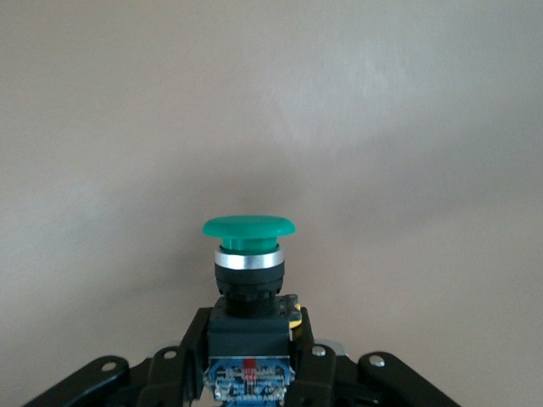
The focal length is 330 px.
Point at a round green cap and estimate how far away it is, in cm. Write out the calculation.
Location: (248, 233)
Edges: (204, 234), (289, 234)
Span in pixels = 289 − 204 = 85 px
Physical span ≈ 3.9 cm
Distance = focal length × physical span / span in pixels = 330 × 3.9 / 85 = 15.1 cm
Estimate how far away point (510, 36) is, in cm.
24.2
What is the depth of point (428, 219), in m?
0.271
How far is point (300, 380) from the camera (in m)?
0.096
